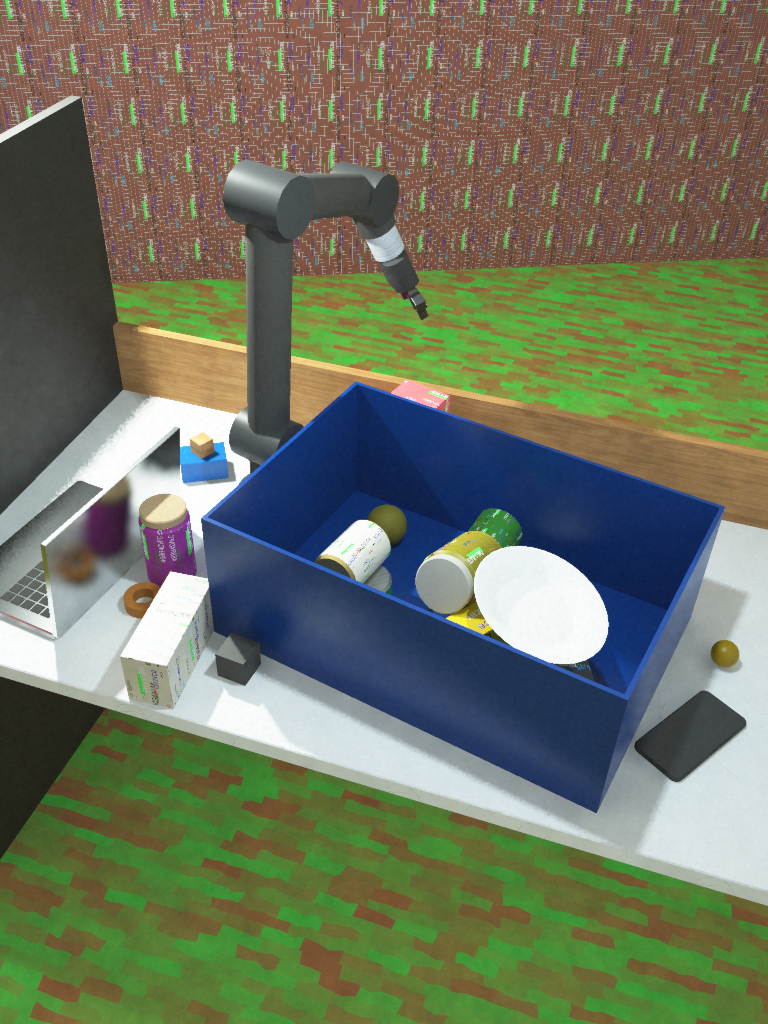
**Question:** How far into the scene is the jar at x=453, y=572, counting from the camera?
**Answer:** Roughly 132 cm.

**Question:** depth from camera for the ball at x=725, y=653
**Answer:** Roughly 144 cm.

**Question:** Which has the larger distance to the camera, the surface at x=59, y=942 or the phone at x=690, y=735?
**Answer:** The surface at x=59, y=942.

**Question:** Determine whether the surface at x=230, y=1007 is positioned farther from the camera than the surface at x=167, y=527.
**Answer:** Yes.

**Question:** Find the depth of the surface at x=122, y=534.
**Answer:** Roughly 152 cm.

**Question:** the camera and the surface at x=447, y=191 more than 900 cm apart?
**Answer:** No.

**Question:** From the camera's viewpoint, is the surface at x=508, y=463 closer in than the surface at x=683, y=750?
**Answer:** No.

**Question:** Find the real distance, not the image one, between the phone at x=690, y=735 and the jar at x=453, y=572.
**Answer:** Roughly 39 cm.

